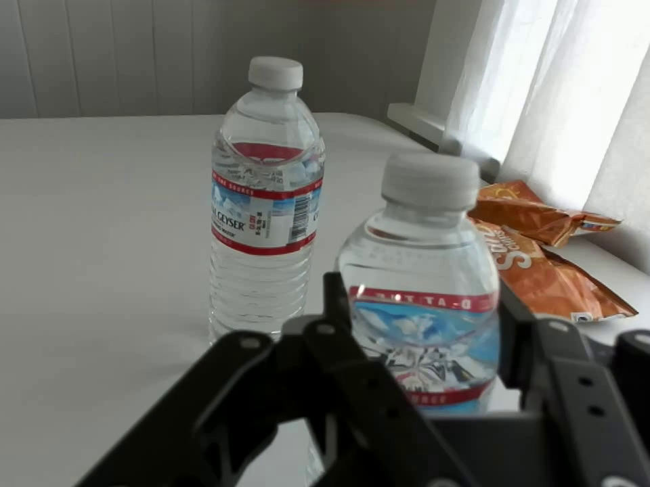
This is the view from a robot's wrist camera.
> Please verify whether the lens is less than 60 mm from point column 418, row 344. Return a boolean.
false
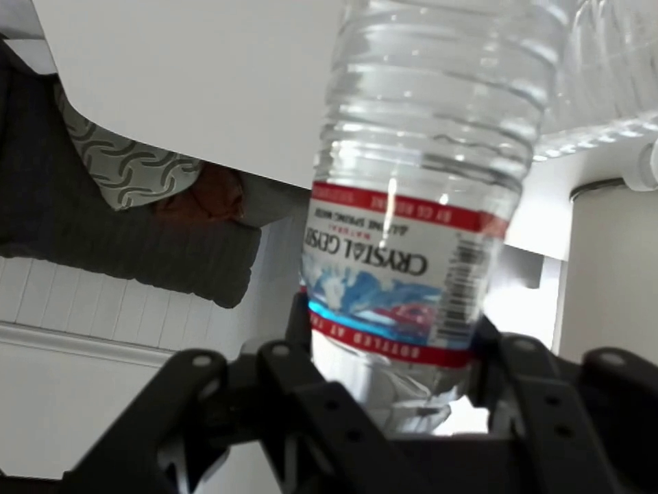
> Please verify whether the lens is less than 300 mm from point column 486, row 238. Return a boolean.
true
